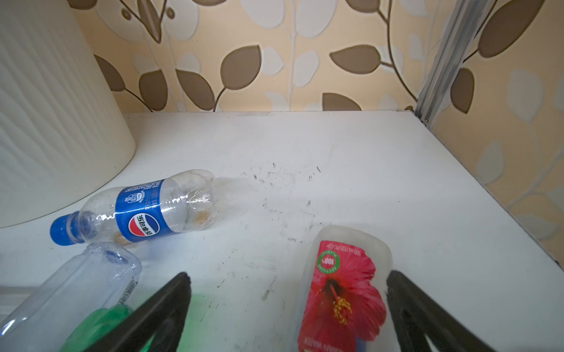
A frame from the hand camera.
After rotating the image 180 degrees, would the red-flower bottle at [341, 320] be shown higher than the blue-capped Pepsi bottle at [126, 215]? Yes
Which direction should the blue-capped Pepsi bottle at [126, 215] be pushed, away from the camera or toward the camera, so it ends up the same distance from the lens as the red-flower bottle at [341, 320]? Toward the camera
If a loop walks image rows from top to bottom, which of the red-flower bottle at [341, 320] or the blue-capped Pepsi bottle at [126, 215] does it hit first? The blue-capped Pepsi bottle
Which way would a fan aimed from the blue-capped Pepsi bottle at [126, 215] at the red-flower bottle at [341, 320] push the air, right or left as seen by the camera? Right
